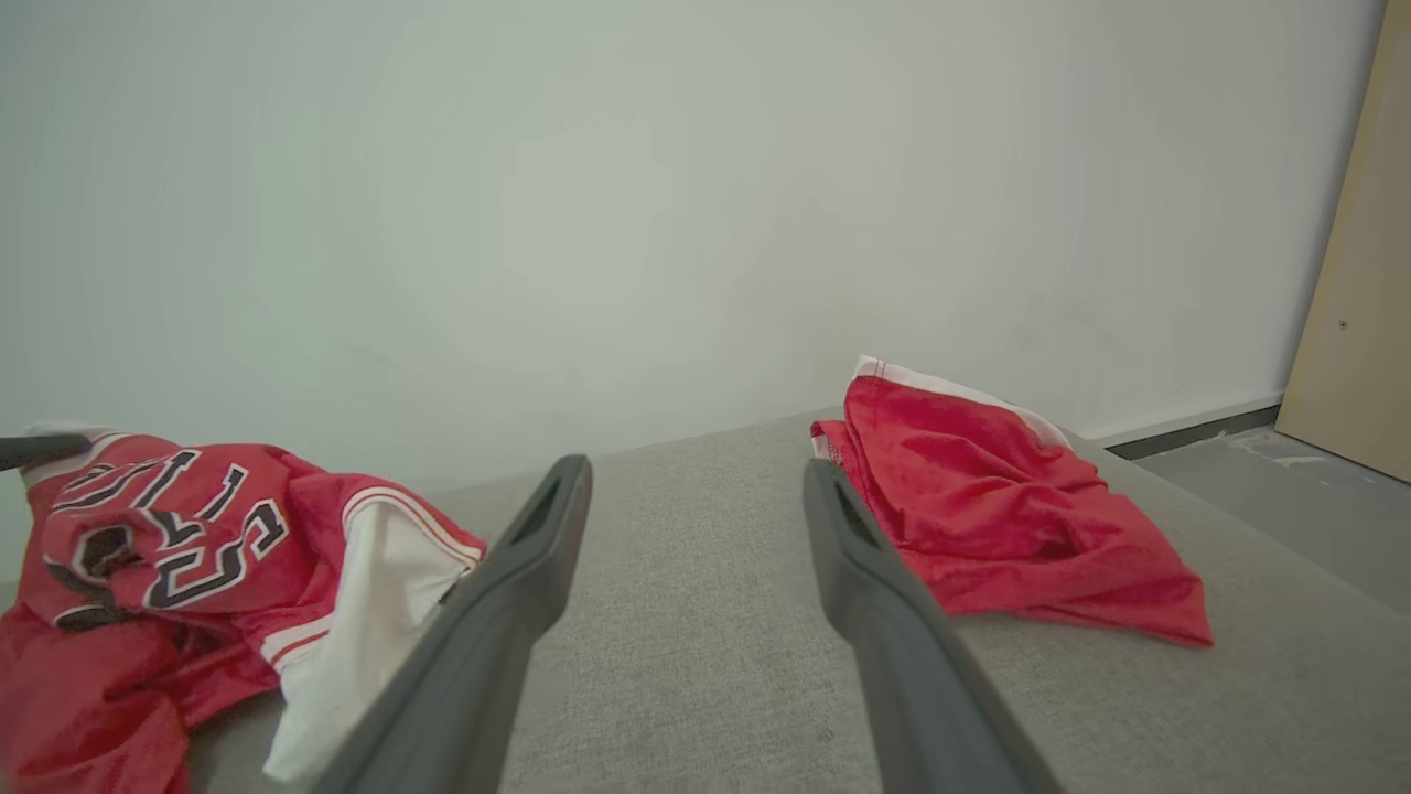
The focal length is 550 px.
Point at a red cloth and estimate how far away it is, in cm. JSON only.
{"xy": [992, 518], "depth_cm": 24.6}
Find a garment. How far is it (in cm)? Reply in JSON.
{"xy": [189, 551], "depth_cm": 23.7}
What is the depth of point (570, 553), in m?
0.092
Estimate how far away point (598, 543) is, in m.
0.335
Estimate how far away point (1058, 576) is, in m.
0.227
